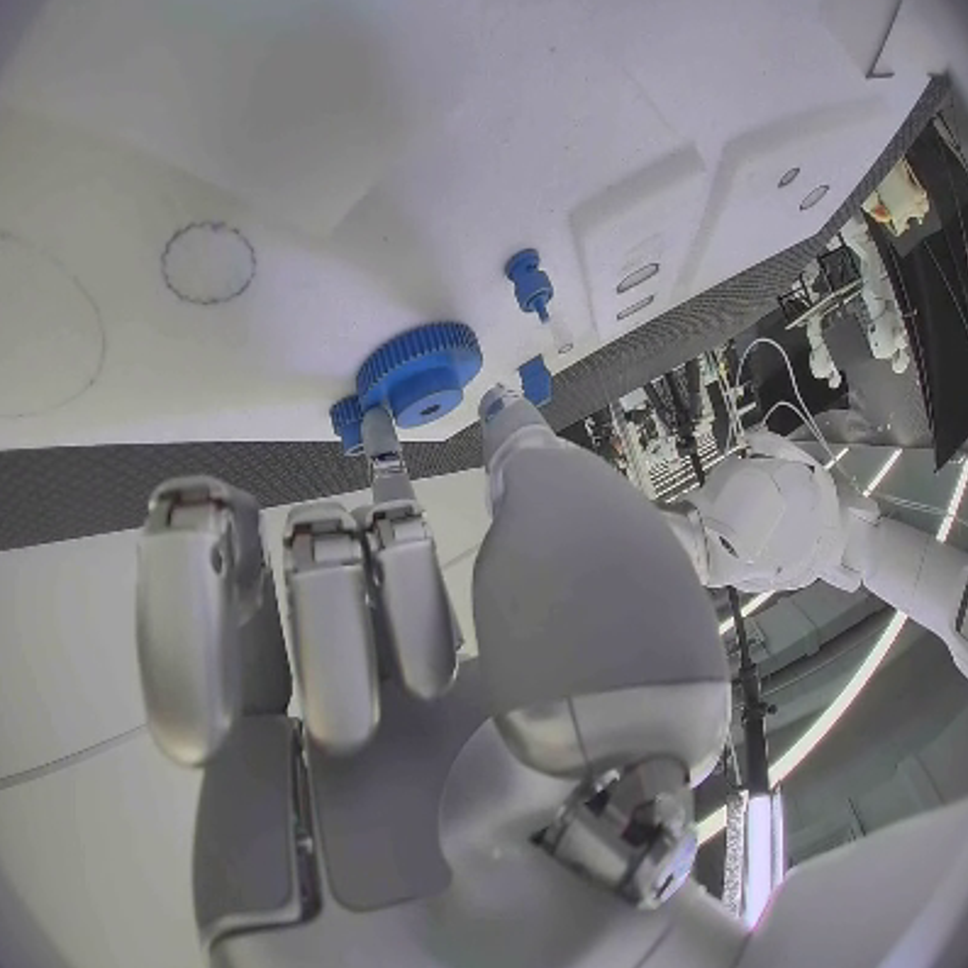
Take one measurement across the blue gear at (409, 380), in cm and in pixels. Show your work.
True size ≈ 5.5 cm
Edges: (360, 405), (478, 347)
Apparent size = √((478 − 360)² + (405 − 347)²) = 131 px
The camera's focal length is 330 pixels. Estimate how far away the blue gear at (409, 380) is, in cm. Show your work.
Depth = focal length × true size / apparent size = 330 × 5.5 / 131 = 13.9 cm
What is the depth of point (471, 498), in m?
1.36
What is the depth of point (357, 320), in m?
0.11
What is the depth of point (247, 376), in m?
0.10
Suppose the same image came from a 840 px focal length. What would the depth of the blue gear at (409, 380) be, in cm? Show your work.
Depth = focal length × true size / apparent size = 840 × 5.5 / 131 = 35.3 cm
